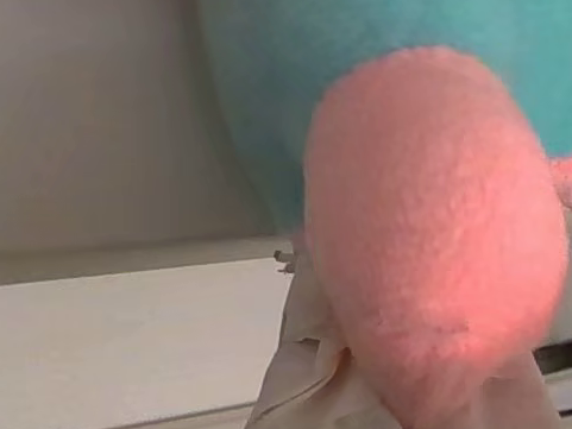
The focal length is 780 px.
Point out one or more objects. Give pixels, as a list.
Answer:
- pink toy (431, 29)

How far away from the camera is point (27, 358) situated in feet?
1.951

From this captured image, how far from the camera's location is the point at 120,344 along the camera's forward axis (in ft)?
2.044

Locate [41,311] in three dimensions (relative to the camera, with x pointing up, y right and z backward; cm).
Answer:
(-7.7, -19.2, -61.0)

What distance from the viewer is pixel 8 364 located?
0.588m

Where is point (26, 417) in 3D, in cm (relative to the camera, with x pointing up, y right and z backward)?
(-15.3, -19.4, -58.0)

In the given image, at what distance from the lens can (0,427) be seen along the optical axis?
22.49 inches

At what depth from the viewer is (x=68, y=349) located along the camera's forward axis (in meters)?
0.607

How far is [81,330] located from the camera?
0.616 metres

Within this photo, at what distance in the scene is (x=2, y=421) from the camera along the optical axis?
57.3 centimetres

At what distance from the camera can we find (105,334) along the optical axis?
2.041 ft
